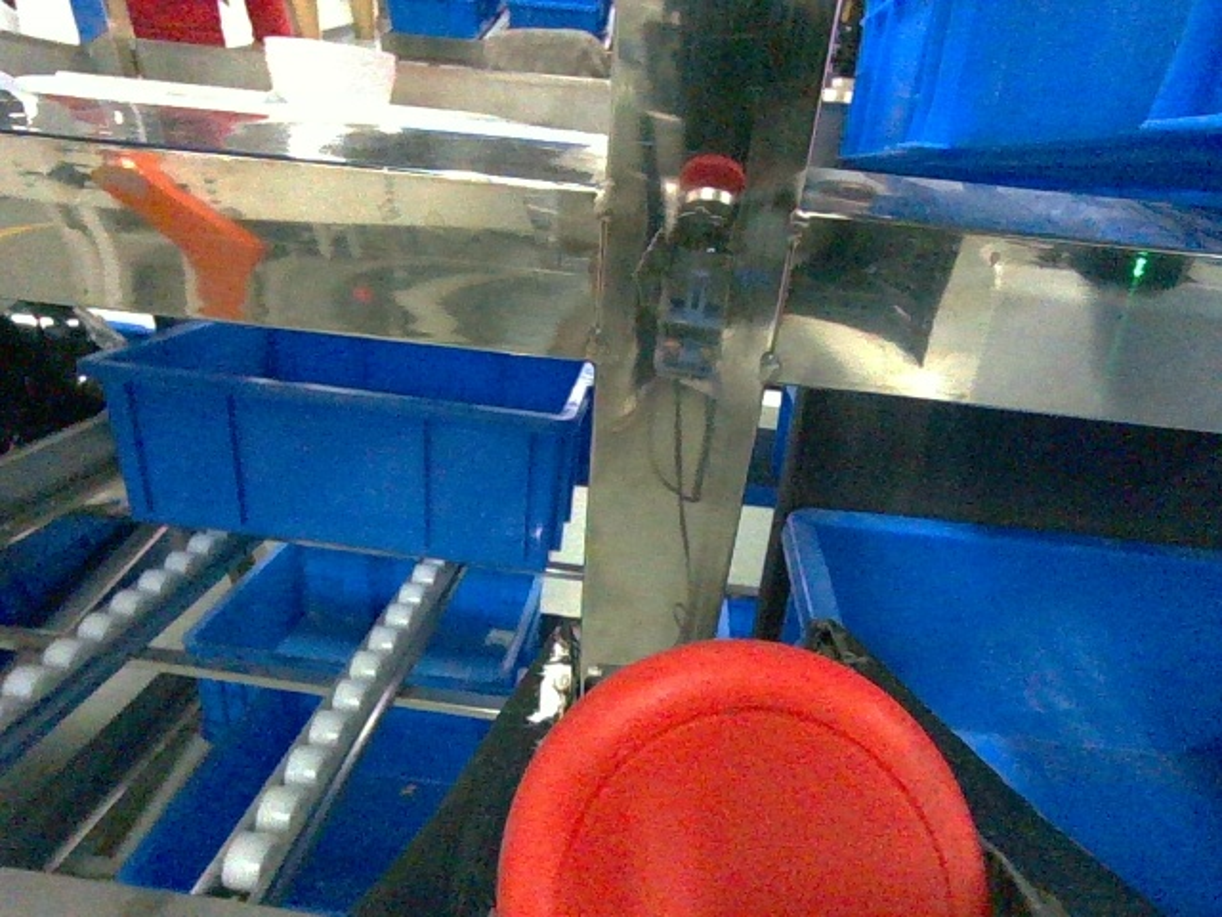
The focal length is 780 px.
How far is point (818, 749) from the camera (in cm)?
6.4
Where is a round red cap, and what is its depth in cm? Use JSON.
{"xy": [732, 778], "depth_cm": 6.3}
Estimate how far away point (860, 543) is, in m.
0.494
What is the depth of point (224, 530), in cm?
74.9
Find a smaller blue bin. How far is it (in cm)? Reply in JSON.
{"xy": [417, 449], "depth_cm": 69.2}
